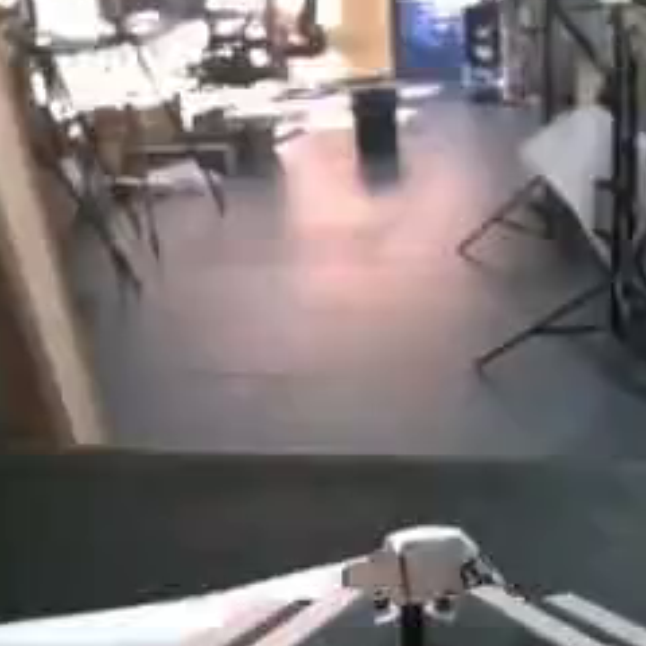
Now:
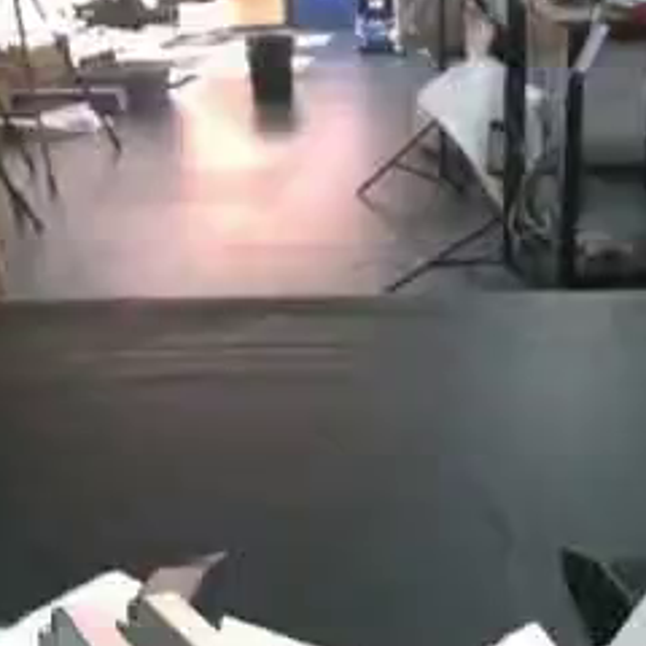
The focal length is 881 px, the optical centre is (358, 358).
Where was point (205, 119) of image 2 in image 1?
[310, 174]
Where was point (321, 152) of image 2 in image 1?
[424, 205]
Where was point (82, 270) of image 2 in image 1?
[173, 335]
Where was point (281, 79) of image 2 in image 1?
[385, 132]
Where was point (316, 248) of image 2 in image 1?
[412, 312]
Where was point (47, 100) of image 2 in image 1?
[156, 158]
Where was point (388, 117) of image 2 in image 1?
[493, 168]
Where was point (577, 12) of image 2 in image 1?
out of view
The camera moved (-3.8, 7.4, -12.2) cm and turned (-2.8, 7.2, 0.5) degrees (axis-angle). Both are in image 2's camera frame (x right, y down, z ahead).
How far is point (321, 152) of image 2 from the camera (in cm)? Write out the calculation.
In image 1: (424, 205)
Lens distortion: small
With the camera's turn undone = (424, 205) rotated by (2.8, -7.2, -0.5) degrees = (312, 160)
Shift in x = 312 − 321 = -9 px, too small to triangulate
Depth ≈ 419.6 cm
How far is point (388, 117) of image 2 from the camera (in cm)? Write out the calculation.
In image 1: (493, 168)
Lens distortion: small
With the camera's turn undone = (493, 168) rotated by (2.8, -7.2, -0.5) degrees = (380, 124)
Shift in x = 380 − 388 = -8 px, too small to triangulate
Depth ≈ 473.8 cm
